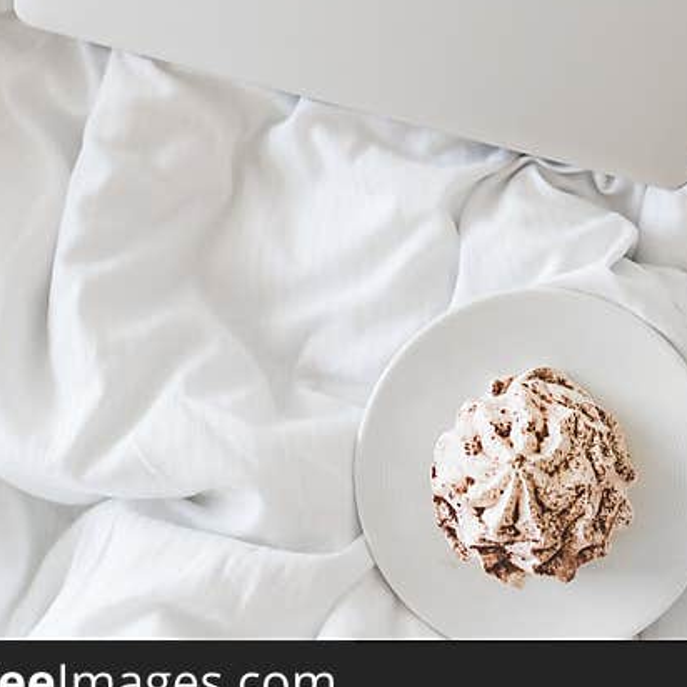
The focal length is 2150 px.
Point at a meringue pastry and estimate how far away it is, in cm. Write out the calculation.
Location: (532, 477)
Endpoints: (502, 581), (562, 374)
Span in pixels = √((562 − 502)² + (581 − 374)²) = 216 px
Actual span ≈ 9.7 cm
Depth = focal length × actual span / span in pixels = 2150 × 9.7 / 216 = 96.6 cm
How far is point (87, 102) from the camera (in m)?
1.07
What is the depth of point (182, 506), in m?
1.04
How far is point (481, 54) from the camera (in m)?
1.00
